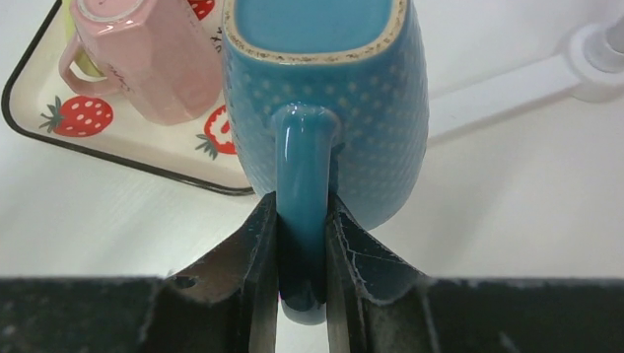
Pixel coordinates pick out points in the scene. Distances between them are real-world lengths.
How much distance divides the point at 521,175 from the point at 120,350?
34.1 centimetres

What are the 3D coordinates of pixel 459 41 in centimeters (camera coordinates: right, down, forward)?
(12.7, -11.6, 36.2)

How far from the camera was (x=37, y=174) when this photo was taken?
350 millimetres

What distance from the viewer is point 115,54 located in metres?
0.267

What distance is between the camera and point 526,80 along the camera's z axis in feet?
1.072

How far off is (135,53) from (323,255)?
212mm

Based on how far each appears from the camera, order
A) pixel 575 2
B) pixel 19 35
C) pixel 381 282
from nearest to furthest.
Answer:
pixel 381 282
pixel 575 2
pixel 19 35

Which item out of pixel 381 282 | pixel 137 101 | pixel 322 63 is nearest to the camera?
pixel 381 282

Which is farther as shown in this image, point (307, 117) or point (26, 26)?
point (26, 26)

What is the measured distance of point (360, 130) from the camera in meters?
0.122

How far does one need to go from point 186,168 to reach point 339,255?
272 millimetres

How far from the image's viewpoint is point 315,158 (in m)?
0.115

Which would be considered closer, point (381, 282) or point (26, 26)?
point (381, 282)

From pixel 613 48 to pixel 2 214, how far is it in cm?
48.9

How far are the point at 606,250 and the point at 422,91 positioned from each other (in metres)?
0.253

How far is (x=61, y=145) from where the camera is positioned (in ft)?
1.114

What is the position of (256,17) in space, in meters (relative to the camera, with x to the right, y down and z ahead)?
(-0.014, -0.041, 0.107)

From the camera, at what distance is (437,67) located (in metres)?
0.356

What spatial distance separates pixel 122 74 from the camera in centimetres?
28.4

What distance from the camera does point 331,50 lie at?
0.103m

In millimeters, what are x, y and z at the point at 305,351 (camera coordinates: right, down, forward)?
(-5, 119, 297)

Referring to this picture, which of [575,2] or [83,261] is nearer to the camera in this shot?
[83,261]

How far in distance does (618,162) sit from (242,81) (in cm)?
32.7
